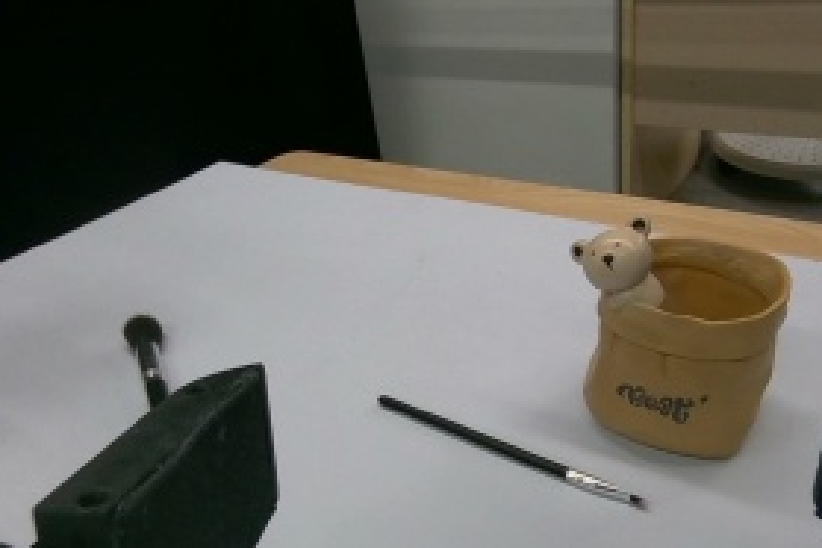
the on-screen vertical direction for getting the small pale figurine to the tan pouch is down
For horizontal centring in the image, the tan pouch has to move to the left.
